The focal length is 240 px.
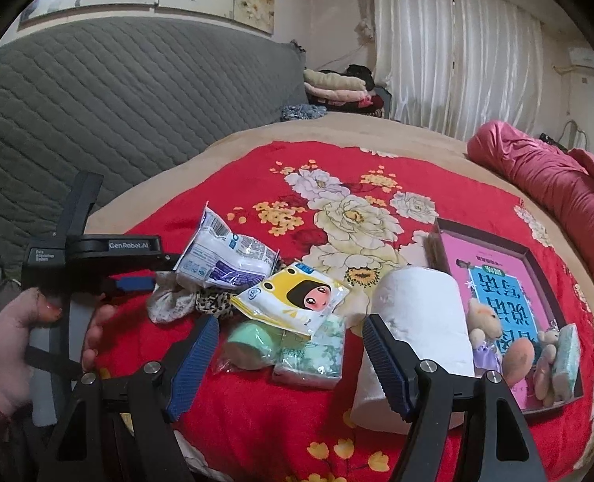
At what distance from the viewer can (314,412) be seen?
0.155 metres

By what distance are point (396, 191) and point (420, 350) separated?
1.397ft

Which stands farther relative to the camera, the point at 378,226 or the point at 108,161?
the point at 108,161

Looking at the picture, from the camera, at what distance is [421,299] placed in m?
0.163

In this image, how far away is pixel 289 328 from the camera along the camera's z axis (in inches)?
7.07

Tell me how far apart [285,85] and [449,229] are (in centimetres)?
140.6

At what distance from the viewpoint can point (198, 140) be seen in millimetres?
750

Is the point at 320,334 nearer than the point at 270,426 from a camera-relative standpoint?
No

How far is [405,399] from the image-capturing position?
2.40 inches

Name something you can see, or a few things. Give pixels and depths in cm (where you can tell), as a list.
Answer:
- yellow cartoon packet [293, 295]: 21.9 cm
- green sponge [250, 344]: 17.3 cm
- toilet roll [419, 330]: 13.9 cm
- grey quilted headboard [120, 102]: 43.4 cm
- leopard-print scrunchie [214, 301]: 21.7 cm
- rolled pink duvet [552, 181]

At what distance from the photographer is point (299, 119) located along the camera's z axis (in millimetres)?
1301

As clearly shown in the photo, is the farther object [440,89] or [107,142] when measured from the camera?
[440,89]

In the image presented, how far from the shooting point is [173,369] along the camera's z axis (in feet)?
0.223

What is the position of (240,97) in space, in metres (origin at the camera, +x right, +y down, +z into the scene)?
(-0.249, -0.649, 0.931)

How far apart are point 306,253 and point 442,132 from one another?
2.808m

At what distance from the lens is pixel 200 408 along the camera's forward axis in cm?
15.3

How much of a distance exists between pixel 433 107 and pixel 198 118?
2537 millimetres

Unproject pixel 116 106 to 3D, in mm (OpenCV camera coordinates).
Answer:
(-464, -360, 425)
